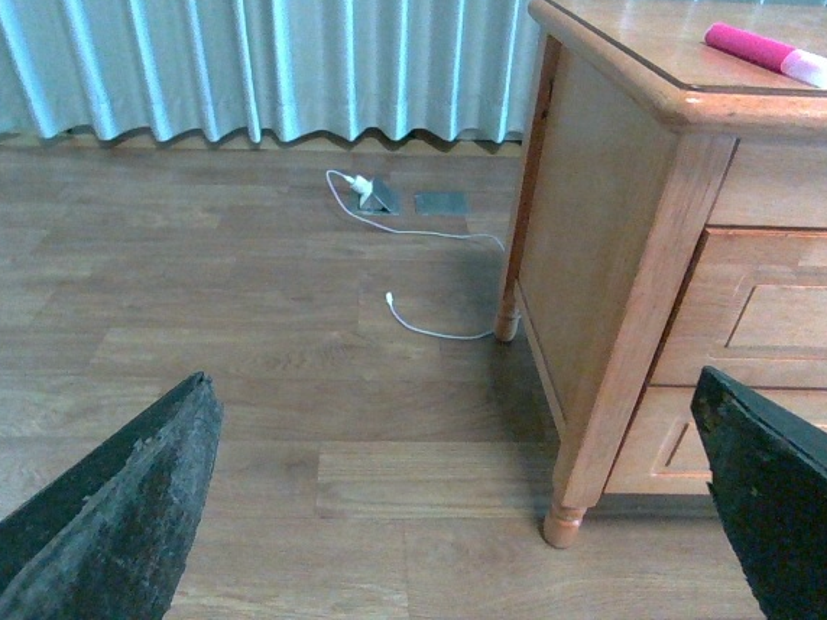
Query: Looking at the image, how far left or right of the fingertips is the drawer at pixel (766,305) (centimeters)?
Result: right by 27.6 centimeters
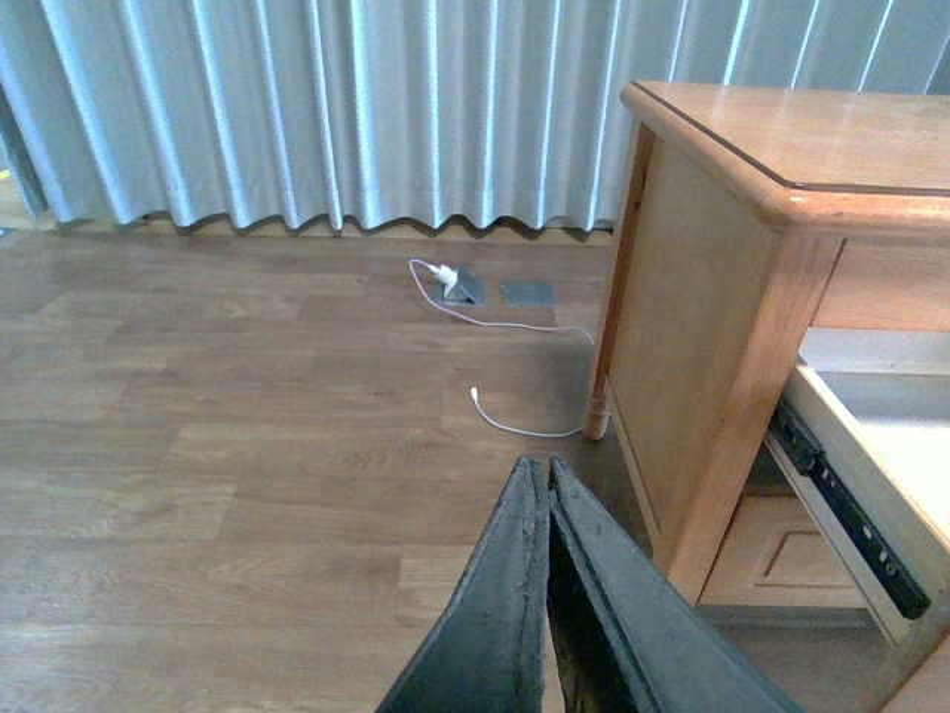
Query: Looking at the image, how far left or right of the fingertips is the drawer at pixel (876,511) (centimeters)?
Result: right by 21.6 centimeters
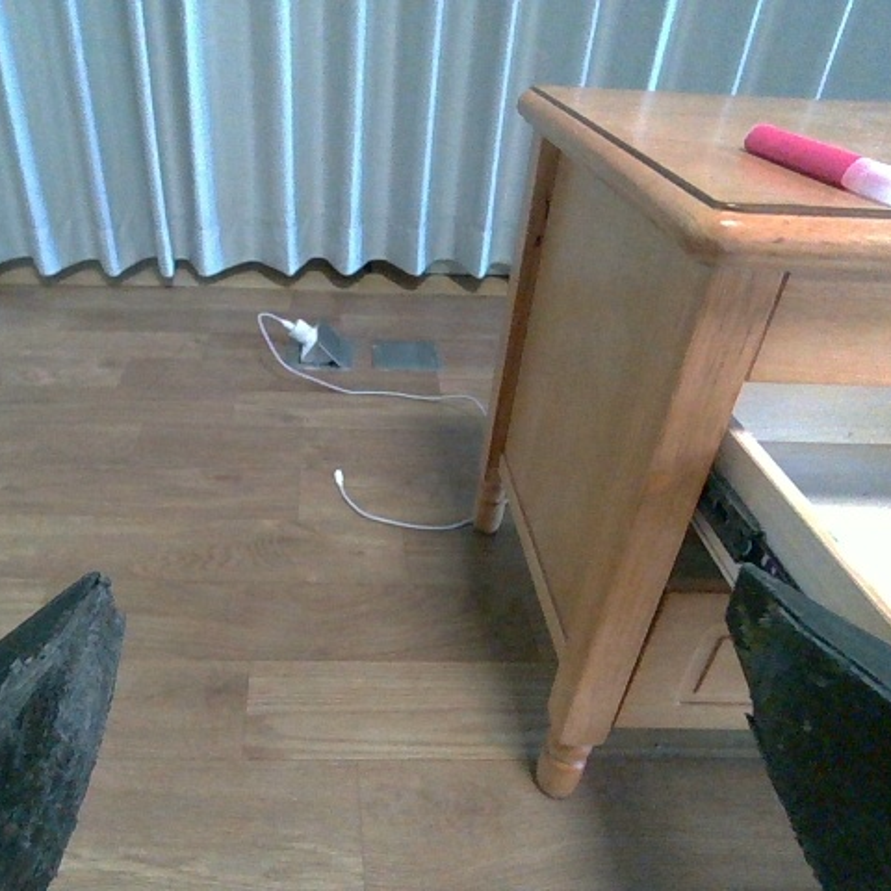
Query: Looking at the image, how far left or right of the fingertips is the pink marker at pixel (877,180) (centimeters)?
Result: right by 24.4 centimeters
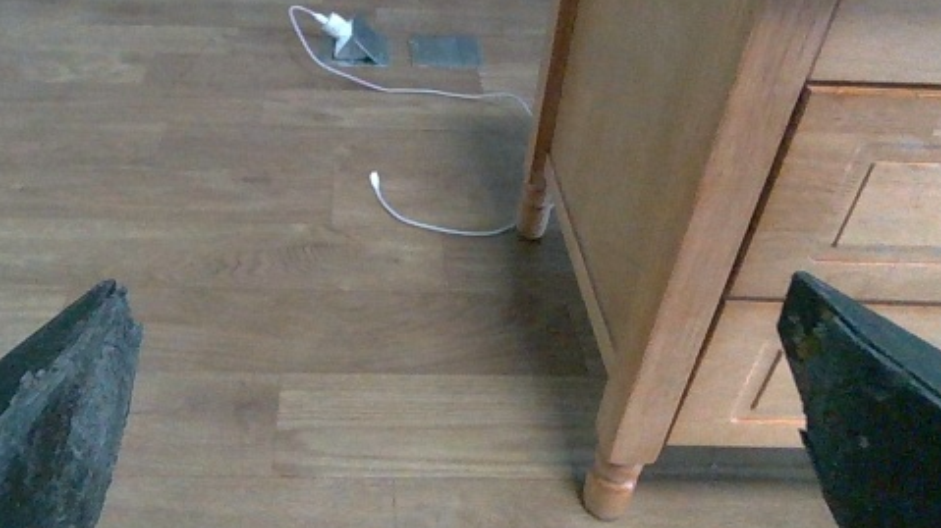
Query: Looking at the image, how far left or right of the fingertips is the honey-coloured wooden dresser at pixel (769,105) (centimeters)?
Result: right by 19.4 centimeters
